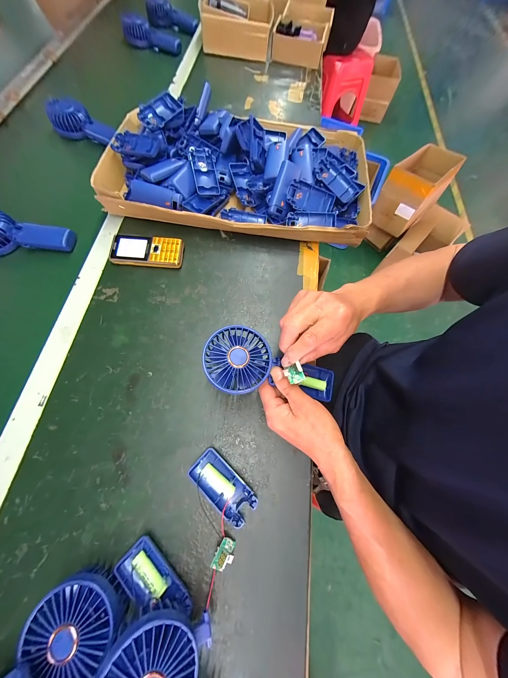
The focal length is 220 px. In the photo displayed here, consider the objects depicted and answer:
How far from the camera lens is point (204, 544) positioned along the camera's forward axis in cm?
27.6

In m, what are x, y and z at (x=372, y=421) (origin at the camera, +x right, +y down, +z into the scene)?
(0.178, 0.123, 0.329)

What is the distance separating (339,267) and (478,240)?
1.05 m

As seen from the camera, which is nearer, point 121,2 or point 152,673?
point 152,673

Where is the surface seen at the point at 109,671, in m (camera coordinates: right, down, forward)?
(-0.123, 0.284, 0.188)

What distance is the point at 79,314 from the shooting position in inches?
14.78

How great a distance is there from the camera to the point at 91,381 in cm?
33.9

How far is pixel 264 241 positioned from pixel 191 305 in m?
0.20

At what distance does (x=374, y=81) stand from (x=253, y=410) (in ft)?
8.56

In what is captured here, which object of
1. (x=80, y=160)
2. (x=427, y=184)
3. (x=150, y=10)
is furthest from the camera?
(x=427, y=184)

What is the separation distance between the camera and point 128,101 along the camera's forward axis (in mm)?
835

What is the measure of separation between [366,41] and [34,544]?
2.82 m

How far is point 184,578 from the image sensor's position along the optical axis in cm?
26.2

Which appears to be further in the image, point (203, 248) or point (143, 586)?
point (203, 248)

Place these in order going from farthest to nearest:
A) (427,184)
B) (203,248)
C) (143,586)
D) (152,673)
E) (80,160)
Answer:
(427,184) → (80,160) → (203,248) → (143,586) → (152,673)

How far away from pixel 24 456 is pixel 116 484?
134 millimetres

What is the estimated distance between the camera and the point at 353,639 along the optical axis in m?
0.77

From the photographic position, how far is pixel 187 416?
0.33m

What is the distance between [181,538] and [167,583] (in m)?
0.04

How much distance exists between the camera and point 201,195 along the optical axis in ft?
1.43

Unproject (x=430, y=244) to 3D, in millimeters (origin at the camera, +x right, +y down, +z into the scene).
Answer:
(1005, -540, 1251)

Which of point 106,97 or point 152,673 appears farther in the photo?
point 106,97

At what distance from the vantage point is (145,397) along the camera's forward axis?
0.33 meters
